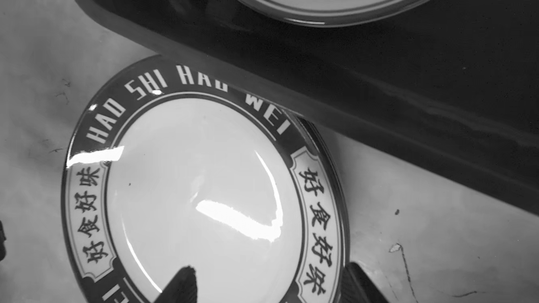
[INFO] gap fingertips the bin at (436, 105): 125 millimeters
